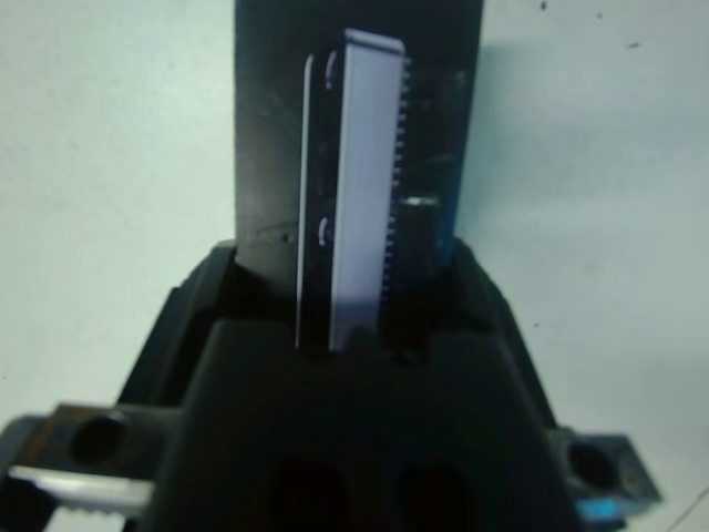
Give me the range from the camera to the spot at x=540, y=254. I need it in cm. 13.3 cm
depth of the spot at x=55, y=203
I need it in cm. 16.7 cm
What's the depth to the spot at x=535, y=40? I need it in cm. 10.5 cm
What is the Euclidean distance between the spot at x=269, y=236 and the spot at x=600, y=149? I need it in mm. 119 mm
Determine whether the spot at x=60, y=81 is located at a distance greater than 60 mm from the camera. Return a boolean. True
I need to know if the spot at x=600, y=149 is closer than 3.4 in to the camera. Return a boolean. False
